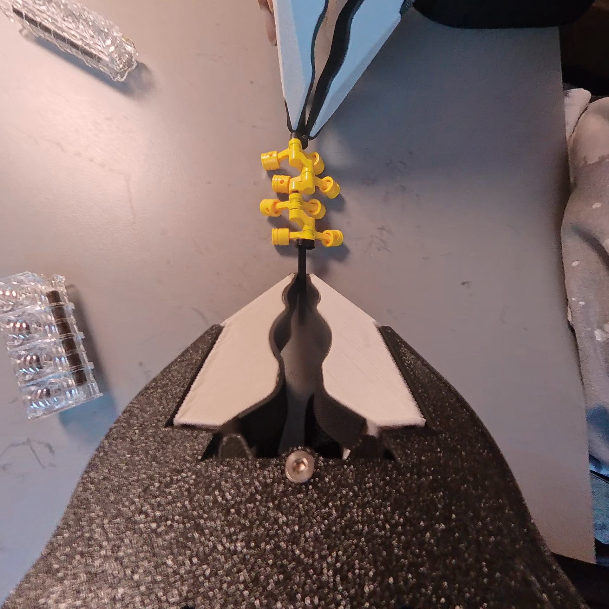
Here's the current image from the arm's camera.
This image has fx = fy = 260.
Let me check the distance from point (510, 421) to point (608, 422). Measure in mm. about 73 millimeters
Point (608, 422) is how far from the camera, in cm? about 17.2 centimeters
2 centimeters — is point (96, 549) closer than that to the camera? no
